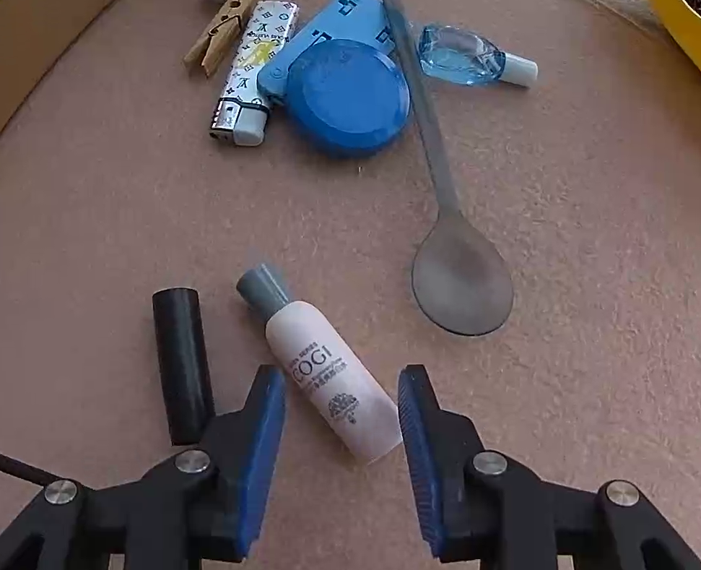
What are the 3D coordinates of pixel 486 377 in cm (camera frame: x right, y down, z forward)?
(4.8, 3.3, 14.9)

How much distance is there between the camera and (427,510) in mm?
76

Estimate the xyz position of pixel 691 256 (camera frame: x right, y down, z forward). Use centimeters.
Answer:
(15.9, -1.1, 16.3)

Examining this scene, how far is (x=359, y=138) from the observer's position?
15.8 cm

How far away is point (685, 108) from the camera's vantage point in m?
0.188

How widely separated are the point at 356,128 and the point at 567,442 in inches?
5.51

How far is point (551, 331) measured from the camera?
15.4cm

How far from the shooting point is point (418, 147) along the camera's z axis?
6.80 inches

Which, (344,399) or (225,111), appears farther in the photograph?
(225,111)

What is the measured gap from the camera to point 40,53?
0.553 ft

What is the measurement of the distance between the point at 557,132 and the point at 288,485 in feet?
0.594

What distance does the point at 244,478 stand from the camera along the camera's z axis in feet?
0.249

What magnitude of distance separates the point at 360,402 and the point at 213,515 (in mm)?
65

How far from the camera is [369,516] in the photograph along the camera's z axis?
0.443ft

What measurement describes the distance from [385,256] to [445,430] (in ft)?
0.270

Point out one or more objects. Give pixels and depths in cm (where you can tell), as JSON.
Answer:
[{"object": "small blue bottle", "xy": [468, 55], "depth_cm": 17.2}, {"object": "black cylinder", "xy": [183, 365], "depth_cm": 13.4}, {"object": "yellow dish", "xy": [699, 1]}, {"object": "clothespin", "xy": [219, 29], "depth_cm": 17.7}, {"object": "blue round case", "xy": [346, 95], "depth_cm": 15.8}, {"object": "pink bottle", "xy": [331, 376], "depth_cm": 12.9}]

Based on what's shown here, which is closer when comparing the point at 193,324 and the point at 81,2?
the point at 193,324

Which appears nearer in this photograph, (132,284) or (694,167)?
(132,284)
